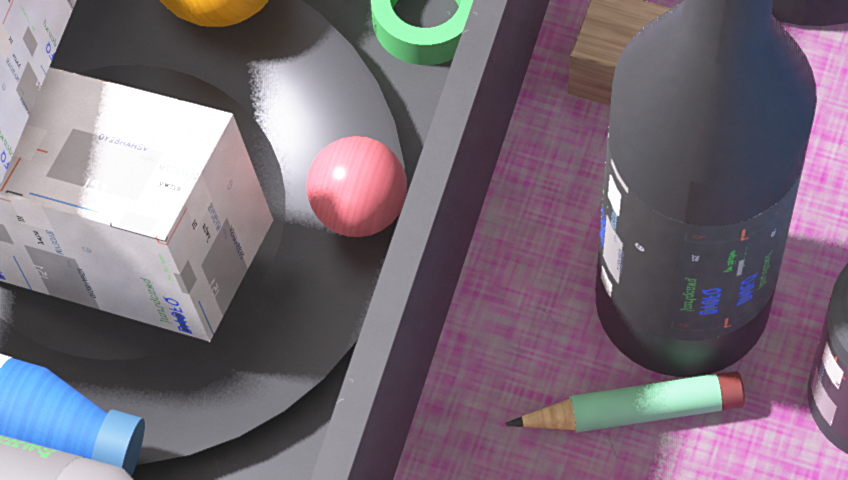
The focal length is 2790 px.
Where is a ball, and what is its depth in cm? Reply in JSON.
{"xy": [356, 186], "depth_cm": 117.0}
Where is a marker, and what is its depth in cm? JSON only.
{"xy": [640, 404], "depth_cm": 117.0}
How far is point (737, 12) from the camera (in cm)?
95.6
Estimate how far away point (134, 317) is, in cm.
117.5
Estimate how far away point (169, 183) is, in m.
1.115
